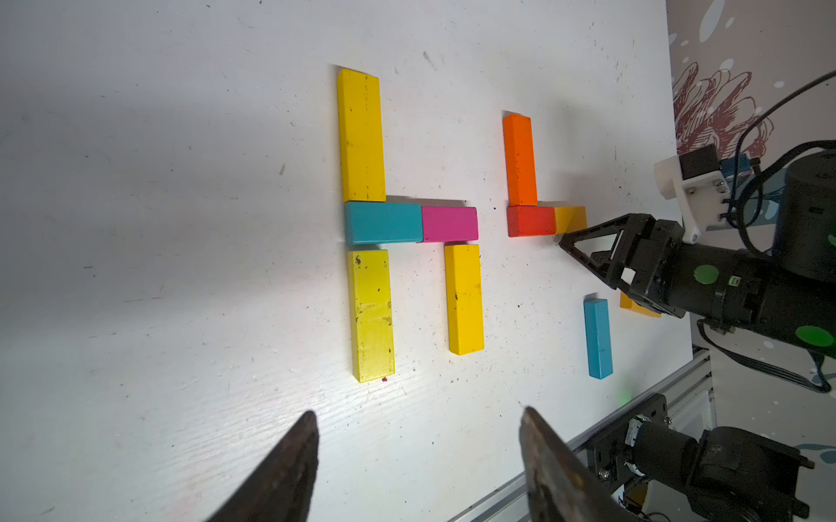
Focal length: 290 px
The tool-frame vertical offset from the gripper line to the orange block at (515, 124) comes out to 7 centimetres up.
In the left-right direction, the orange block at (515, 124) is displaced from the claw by 10 centimetres to the right.
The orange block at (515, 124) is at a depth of 30 centimetres.
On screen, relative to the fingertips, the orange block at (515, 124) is higher.
